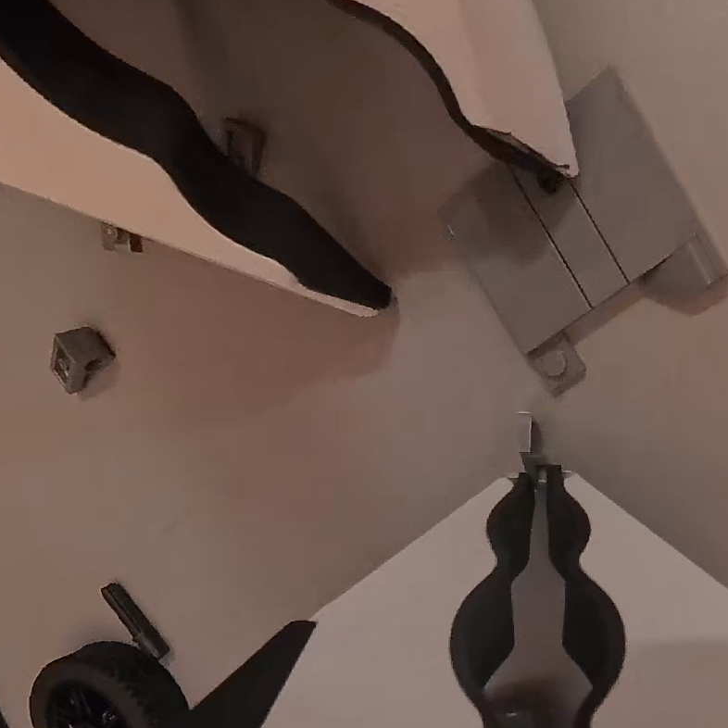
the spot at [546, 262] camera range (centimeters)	15
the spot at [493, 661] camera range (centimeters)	10
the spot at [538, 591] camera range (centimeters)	15
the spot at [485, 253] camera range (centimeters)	16
